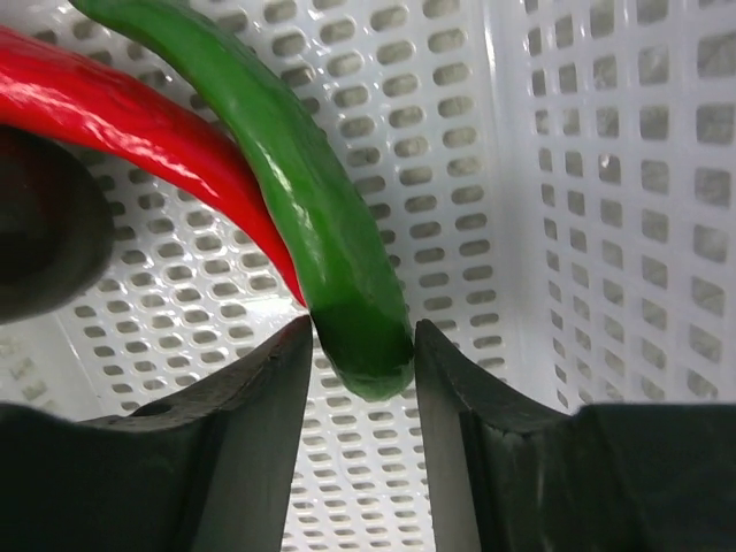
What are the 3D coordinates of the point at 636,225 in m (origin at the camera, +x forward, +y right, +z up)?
(0.101, 0.058, 0.011)

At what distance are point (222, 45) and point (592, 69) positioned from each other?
97mm

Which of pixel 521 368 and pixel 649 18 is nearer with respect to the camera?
pixel 649 18

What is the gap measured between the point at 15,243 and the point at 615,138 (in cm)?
15.7

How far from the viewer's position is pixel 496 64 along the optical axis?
0.136m

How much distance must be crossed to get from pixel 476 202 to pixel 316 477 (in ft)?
0.470

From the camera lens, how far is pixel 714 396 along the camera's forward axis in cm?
8.9

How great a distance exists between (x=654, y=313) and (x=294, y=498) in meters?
0.181

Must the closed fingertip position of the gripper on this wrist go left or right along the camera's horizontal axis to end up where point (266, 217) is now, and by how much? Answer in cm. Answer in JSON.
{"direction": "left", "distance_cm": 3.0}

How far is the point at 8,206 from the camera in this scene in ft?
0.403

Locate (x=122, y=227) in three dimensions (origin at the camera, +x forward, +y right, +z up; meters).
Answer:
(0.169, -0.096, 0.018)

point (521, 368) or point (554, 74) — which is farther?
point (521, 368)

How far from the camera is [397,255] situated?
16.3cm

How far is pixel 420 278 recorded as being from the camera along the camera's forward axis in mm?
165

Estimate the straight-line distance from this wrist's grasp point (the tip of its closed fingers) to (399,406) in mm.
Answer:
55

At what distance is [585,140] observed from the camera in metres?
0.112

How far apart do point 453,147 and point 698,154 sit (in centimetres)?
7.7

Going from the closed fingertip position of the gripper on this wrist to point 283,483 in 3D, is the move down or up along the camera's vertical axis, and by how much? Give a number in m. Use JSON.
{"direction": "down", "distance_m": 0.031}

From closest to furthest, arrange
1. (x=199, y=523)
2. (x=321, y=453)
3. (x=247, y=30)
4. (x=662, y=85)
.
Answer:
(x=199, y=523) → (x=662, y=85) → (x=247, y=30) → (x=321, y=453)

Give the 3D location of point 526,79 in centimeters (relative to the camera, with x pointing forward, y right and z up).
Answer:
(13.2, 4.4, 5.7)

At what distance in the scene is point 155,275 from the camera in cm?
17.5

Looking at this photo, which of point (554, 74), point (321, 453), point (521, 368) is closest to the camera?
point (554, 74)

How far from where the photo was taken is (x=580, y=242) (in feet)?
0.411

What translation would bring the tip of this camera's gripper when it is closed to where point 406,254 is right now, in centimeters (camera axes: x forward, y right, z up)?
(1.3, 1.6, 2.5)

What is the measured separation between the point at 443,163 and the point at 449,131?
0.010 meters

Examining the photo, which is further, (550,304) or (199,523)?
(550,304)

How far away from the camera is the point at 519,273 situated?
0.525 feet
